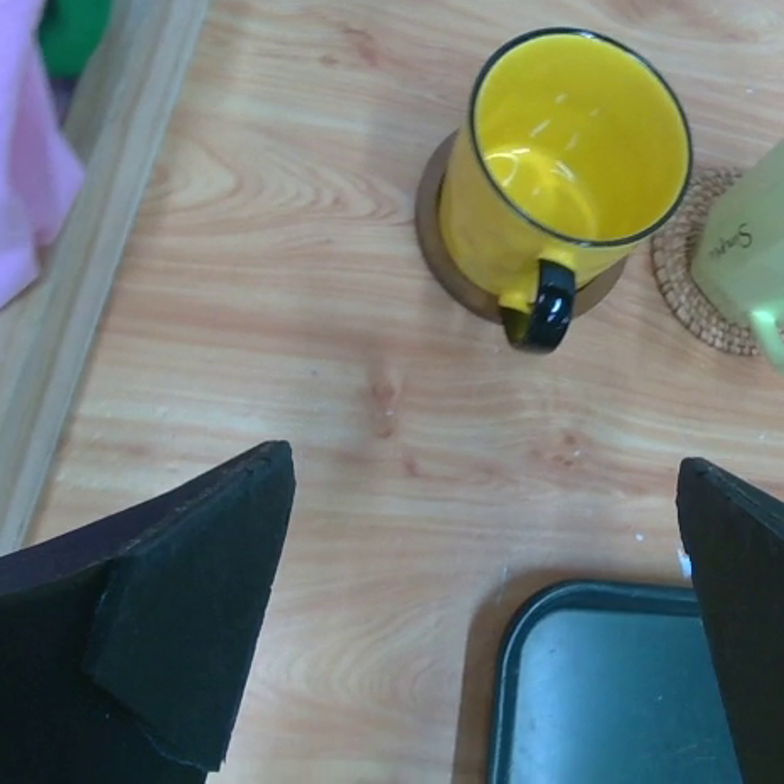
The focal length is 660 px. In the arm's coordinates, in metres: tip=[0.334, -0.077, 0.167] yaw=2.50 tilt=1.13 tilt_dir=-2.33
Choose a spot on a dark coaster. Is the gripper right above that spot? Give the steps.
Dark coaster: pixel (466, 294)
Where the gripper would land: (400, 505)
Gap right in the picture ≈ 0.024 m
Gap up in the picture ≈ 0.099 m
Picture right, in the arm's axes = (cos(yaw), sin(yaw)) = (cos(2.50), sin(2.50)) = (-0.801, 0.598)
Picture up, in the arm's axes = (-sin(yaw), cos(yaw)) = (-0.598, -0.801)
Move = gap right × picture right + gap up × picture up = 0.024 × (-0.801, 0.598) + 0.099 × (-0.598, -0.801) = (-0.078, -0.065) m
New position = tip + move = (0.334, -0.077) + (-0.078, -0.065) = (0.256, -0.142) m
Length of the move = √((-0.078)² + (-0.065)²) = 0.102 m
Lined up (within 0.02 m)? 0.102 ≥ 0.02, so no
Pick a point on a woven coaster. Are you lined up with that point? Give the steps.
Woven coaster: pixel (675, 243)
Where the gripper would land: (400, 505)
Gap right in the picture ≈ 0.136 m
Gap up in the picture ≈ 0.142 m
Picture right, in the arm's axes = (cos(yaw), sin(yaw)) = (cos(2.50), sin(2.50)) = (-0.801, 0.598)
Picture up, in the arm's axes = (-sin(yaw), cos(yaw)) = (-0.598, -0.801)
Move = gap right × picture right + gap up × picture up = 0.136 × (-0.801, 0.598) + 0.142 × (-0.598, -0.801) = (-0.194, -0.032) m
New position = tip + move = (0.334, -0.077) + (-0.194, -0.032) = (0.140, -0.109) m
Length of the move = √((-0.194)² + (-0.032)²) = 0.197 m
Lined up (within 0.02 m)? 0.197 ≥ 0.02, so no
